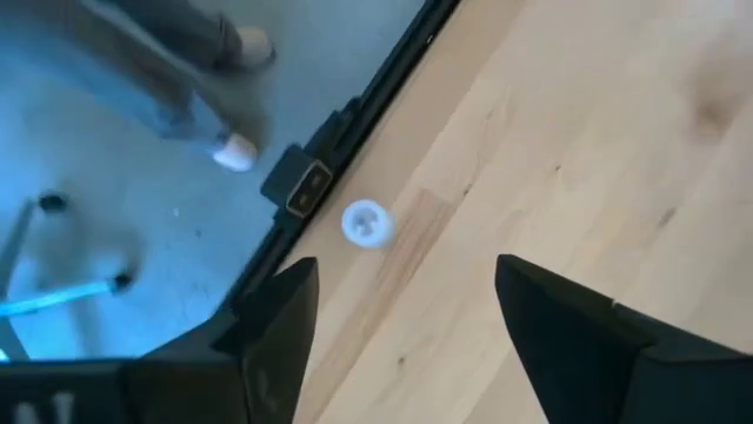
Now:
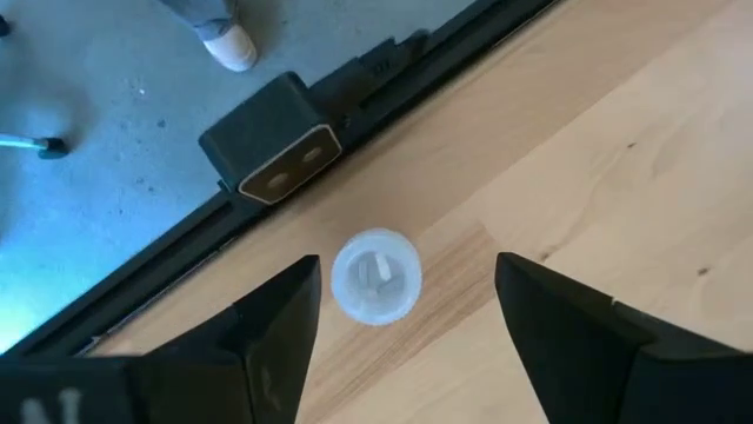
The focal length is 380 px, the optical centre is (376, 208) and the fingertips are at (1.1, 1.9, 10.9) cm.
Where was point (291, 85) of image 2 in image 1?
[295, 150]
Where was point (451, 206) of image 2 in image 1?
[402, 185]
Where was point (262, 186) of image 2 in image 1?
[298, 204]
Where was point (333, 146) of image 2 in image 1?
[326, 174]
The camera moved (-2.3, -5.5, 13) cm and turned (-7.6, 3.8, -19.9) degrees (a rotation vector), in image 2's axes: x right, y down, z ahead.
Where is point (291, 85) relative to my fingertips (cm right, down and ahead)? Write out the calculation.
In image 1: (295, 150)
Lens distortion: small
Without the rotation = (295, 150) rotated by (7.6, -3.8, 19.9) degrees = (300, 67)
Disparity in y = 67 − 85 = -18 px
Pixels from centre = 67 − 208 = -141 px
Depth = (focal length × move down − pixels from centre × move ahead) ÷ disparity = (380 × (-5.5) − (-141) × 13) ÷ (-18) = (-2090 − (-1833)) ÷ (-18) = -257 ÷ (-18) = 14.3 cm
Right of the camera = (x − centre x) × depth ÷ focal length = (291 − 376) × 14.3 ÷ 380 = -3.2 cm
Down from the camera = (y − centre y) × depth ÷ focal length = (85 − 208) × 14.3 ÷ 380 = -4.6 cm
Offset = (right, down, depth) − fingertips = (-3.2, -4.6, 14.3) − (1.1, 1.9, 10.9) = (-4.3, -6.5, 3.4) cm
Would the fingertips close on that exact spot? no
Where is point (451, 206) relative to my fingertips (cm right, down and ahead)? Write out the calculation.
In image 1: (402, 185)
Lens distortion: small
Without the rotation = (402, 185) rotated by (7.6, -3.8, 19.9) degrees = (393, 141)
Disparity in y = 141 − 206 = -65 px
Pixels from centre = 141 − 208 = -67 px
Depth = (focal length × move down − pixels from centre × move ahead) ÷ disparity = (380 × (-5.5) − (-67) × 13) ÷ (-65) = (-2090 − (-871)) ÷ (-65) = -1219 ÷ (-65) = 18.8 cm
Right of the camera = (x − centre x) × depth ÷ focal length = (451 − 376) × 18.8 ÷ 380 = 3.7 cm
Down from the camera = (y − centre y) × depth ÷ focal length = (206 − 208) × 18.8 ÷ 380 = -0.1 cm
Offset = (right, down, depth) − fingertips = (3.7, -0.1, 18.8) − (1.1, 1.9, 10.9) = (2.6, -2.0, 7.9) cm
Would the fingertips close on that exact spot? no
